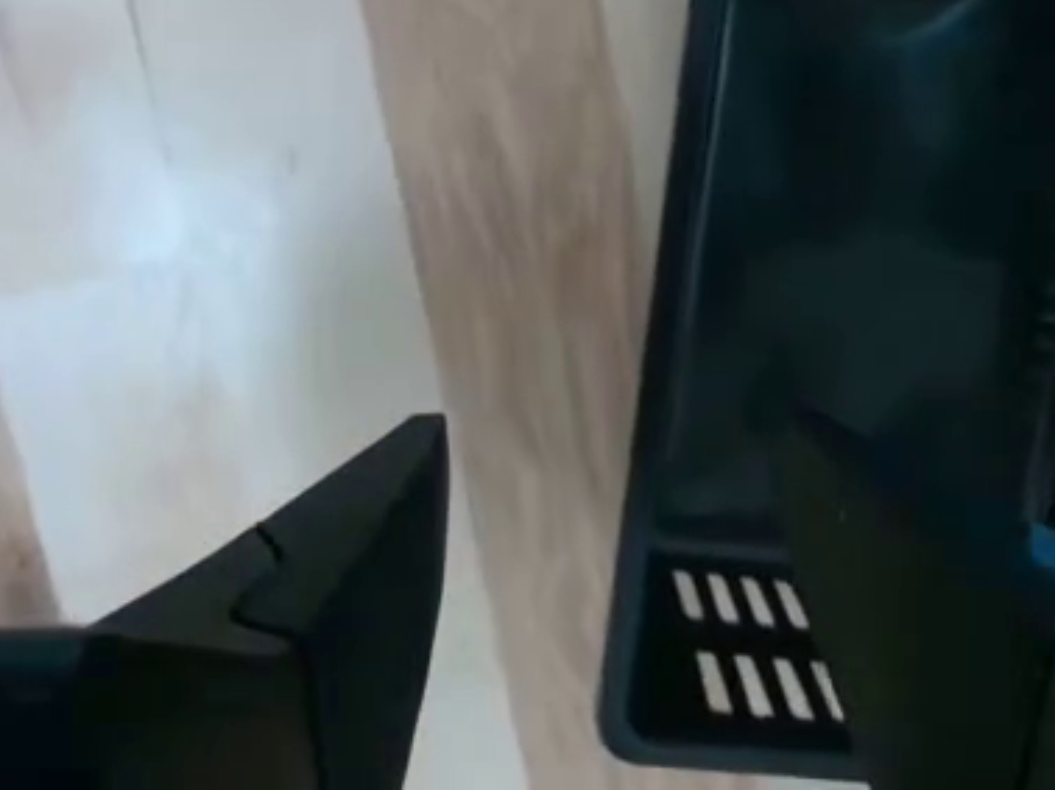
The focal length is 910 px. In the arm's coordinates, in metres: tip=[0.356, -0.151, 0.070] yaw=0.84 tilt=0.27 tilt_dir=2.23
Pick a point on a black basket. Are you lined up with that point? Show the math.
Black basket: at (1036, 177)
Going straight down, the gripper lands at: (560, 359)
Error right in the image ≈ 0.098 m
Error up in the image ≈ 0.037 m
Image right, in the arm's axes = (cos(yaw), sin(yaw)) = (cos(0.84), sin(0.84)) = (0.667, 0.745)
Image up, in the arm's axes = (-sin(yaw), cos(yaw)) = (-0.745, 0.667)
Move = error right × image right + error up × image up = 0.098 × (0.667, 0.745) + 0.037 × (-0.745, 0.667) = (0.038, 0.098) m
New position = tip + move = (0.356, -0.151) + (0.038, 0.098) = (0.394, -0.053) m
Distance to move = √(0.038² + 0.098²) = 0.105 m
Lined up (within 0.02 m)? 0.105 ≥ 0.02, so no
